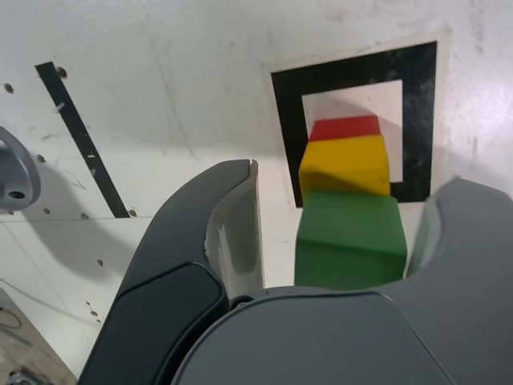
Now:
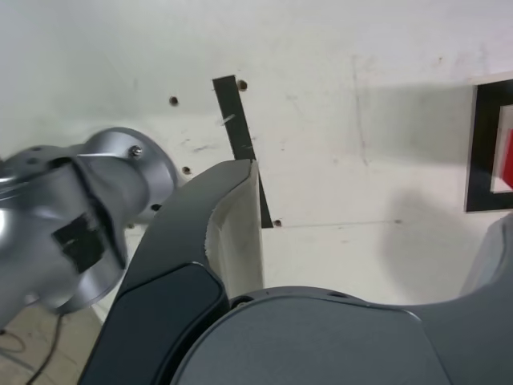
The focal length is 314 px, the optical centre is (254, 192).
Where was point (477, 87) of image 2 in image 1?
[271, 74]
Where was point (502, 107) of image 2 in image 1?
[303, 97]
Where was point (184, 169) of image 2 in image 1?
[39, 157]
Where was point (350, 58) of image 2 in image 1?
[149, 44]
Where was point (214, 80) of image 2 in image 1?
[37, 67]
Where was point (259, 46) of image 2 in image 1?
[65, 32]
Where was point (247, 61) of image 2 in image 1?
[59, 47]
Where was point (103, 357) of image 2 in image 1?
on the gripper
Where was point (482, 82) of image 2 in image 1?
[275, 69]
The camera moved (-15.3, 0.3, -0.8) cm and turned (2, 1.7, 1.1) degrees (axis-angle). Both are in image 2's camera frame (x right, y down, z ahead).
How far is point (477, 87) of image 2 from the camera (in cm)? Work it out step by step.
Match in image 1: (271, 74)
Lens distortion: small
With the camera's turn undone = (271, 74) rotated by (-2, -1.7, -1.1) degrees = (259, 86)
Disparity in x = 259 - 477 = -218 px
Pixels from centre = 259 - 254 = 5 px
Depth = (focal length * move right - pixels from centre * move ahead) / disparity = (314 * (-15.3) - 5 * (-0.8)) / (-218) = (-4804.2 - (-4)) / (-218) = -4800.2 / (-218) = 22.0 cm
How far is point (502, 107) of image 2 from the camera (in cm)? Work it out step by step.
Match in image 1: (303, 97)
Lens distortion: small
With the camera's turn undone = (303, 97) rotated by (-2, -1.7, -1.1) degrees = (291, 108)
Disparity in x = 291 - 502 = -211 px
Pixels from centre = 291 - 254 = 37 px
Depth = (focal length * move right - pixels from centre * move ahead) / disparity = (314 * (-15.3) - 37 * (-0.8)) / (-211) = (-4804.2 - (-29.6)) / (-211) = -4774.6 / (-211) = 22.6 cm
